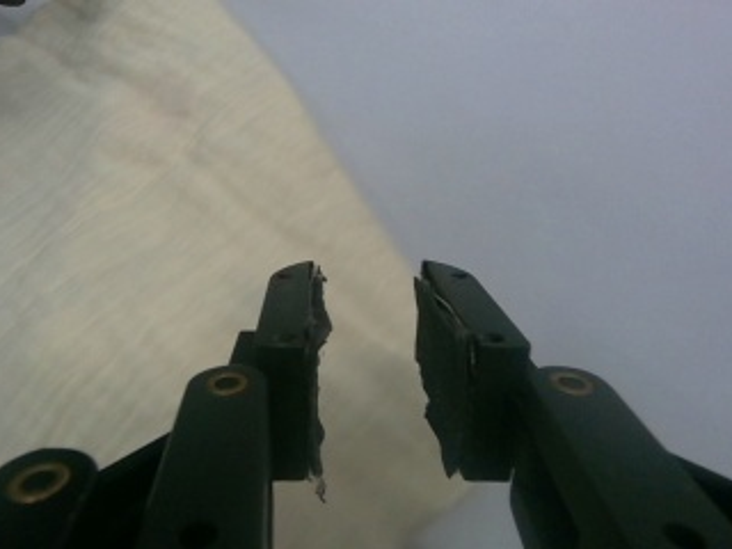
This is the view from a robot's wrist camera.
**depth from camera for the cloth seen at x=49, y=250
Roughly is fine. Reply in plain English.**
That's 7 inches.

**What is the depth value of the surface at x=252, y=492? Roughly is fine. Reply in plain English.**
Looks like 2 inches.

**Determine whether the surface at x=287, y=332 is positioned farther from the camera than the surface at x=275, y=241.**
no

